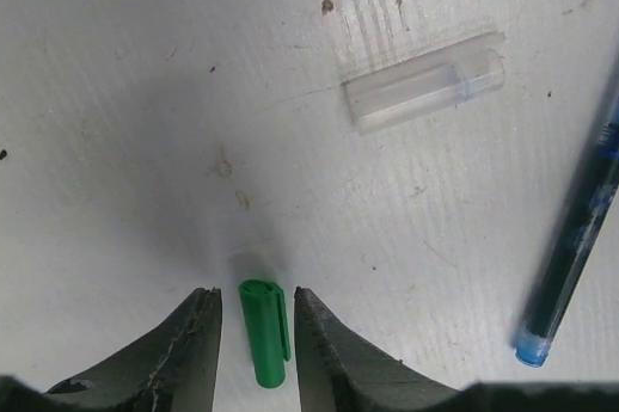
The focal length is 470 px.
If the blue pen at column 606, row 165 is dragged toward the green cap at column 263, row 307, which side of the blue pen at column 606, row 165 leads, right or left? left
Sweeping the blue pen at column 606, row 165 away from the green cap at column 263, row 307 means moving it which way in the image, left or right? right
